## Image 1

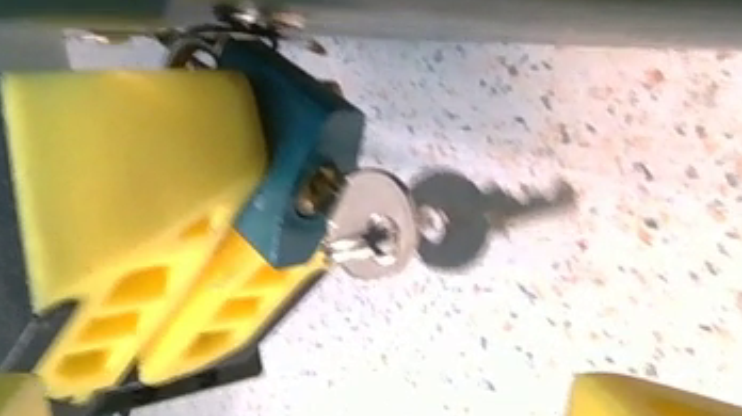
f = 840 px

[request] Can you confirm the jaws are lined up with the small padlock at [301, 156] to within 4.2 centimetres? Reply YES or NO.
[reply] YES.
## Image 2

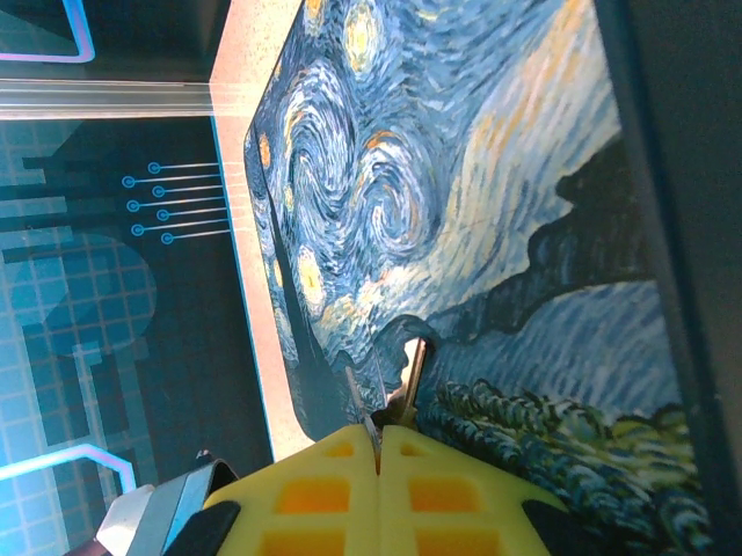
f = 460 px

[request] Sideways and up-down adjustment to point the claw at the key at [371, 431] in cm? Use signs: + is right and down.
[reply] (-0.2, -0.8)
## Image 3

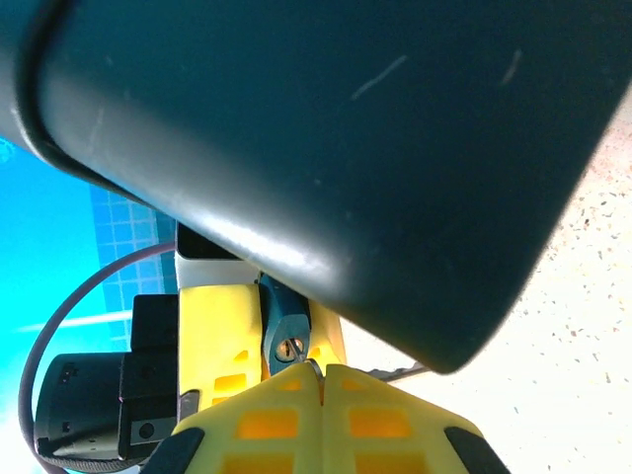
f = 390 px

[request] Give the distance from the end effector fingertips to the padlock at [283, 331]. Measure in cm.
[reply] 2.1
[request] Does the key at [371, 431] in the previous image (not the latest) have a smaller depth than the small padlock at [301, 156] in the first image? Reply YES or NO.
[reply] YES.
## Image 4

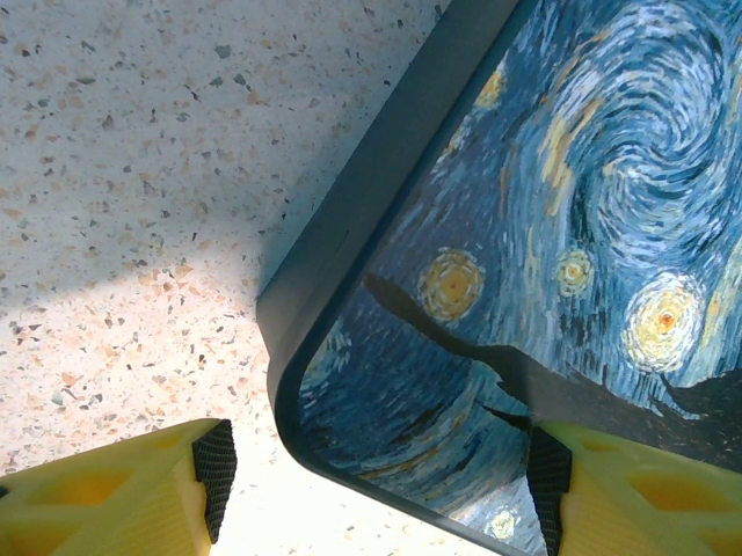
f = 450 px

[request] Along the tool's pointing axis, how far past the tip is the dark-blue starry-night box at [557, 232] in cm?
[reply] 1.3
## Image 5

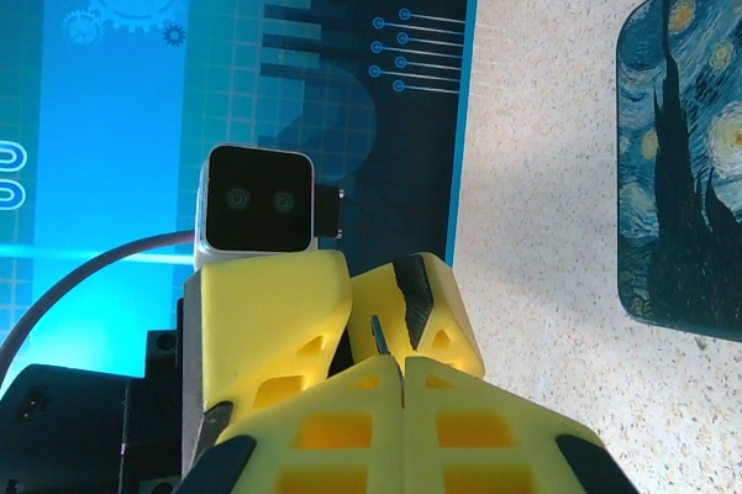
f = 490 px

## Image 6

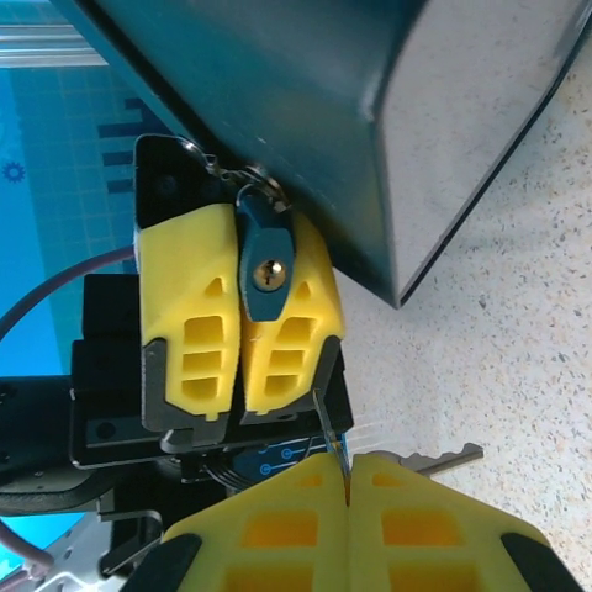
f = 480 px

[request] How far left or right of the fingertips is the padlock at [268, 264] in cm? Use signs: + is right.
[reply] -1.9
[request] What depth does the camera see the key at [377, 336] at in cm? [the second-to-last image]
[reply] 13.5
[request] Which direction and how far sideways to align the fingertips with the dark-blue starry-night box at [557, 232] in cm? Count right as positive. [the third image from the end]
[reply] +3.4
